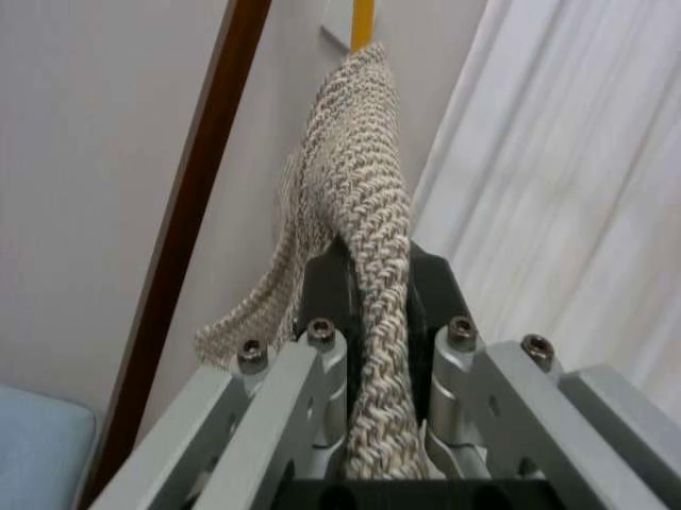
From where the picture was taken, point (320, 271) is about 116 mm away.
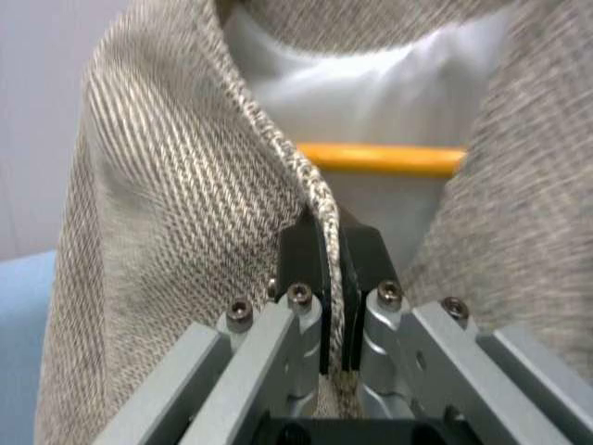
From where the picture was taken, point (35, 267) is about 453 mm away.
